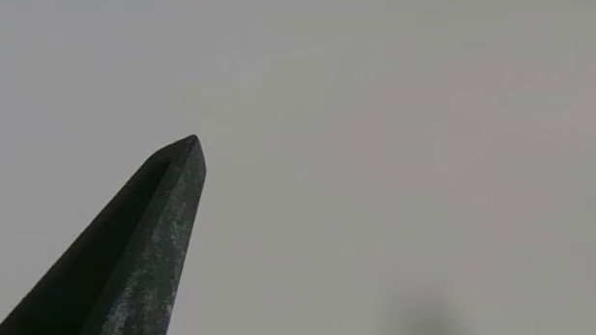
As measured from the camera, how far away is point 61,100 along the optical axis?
0.291m

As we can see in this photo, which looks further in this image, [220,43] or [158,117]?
[220,43]

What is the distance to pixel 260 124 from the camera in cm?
26.9

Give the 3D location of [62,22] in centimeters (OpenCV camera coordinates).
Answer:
(-12.0, -7.5, 34.0)

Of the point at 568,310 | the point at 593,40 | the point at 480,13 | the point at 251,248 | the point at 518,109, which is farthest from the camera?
the point at 480,13

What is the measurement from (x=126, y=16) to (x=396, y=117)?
6.39 inches

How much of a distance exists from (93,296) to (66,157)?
18.7 centimetres

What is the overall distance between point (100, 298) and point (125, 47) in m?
0.253

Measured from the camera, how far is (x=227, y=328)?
0.650 ft

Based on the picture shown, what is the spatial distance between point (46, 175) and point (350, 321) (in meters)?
0.136

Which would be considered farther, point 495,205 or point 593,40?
point 593,40

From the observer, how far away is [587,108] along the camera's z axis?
26.0 centimetres

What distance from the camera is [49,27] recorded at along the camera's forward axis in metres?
0.338

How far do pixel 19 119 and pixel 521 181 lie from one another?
21.2 cm

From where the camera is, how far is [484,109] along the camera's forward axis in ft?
0.871

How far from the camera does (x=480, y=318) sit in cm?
19.1

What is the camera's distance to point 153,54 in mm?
314

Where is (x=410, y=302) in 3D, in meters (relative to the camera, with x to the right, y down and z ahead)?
(0.037, 0.044, 0.198)

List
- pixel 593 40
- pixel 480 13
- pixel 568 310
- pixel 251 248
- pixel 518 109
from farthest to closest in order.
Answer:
pixel 480 13, pixel 593 40, pixel 518 109, pixel 251 248, pixel 568 310

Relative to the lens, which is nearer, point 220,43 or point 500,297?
point 500,297

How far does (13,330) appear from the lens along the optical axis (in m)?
0.082

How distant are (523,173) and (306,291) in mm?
99

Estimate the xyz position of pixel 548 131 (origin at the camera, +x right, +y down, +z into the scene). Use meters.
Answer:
(0.106, -0.015, 0.252)
